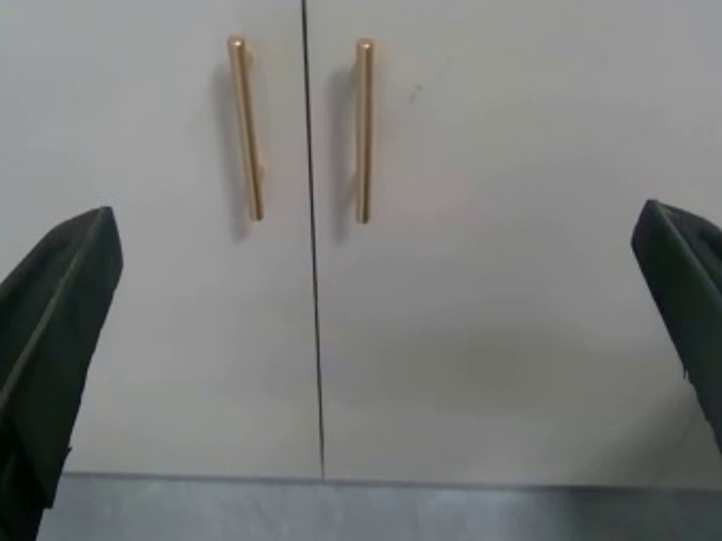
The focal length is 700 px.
depth reading for the cabinet doors near (324, 167) = 20.0 in
depth at the surface at (126, 56) = 17.6 in
camera-to-surface at (501, 67) distance = 17.7 in
the surface at (603, 301) z distance from camera = 24.0 in
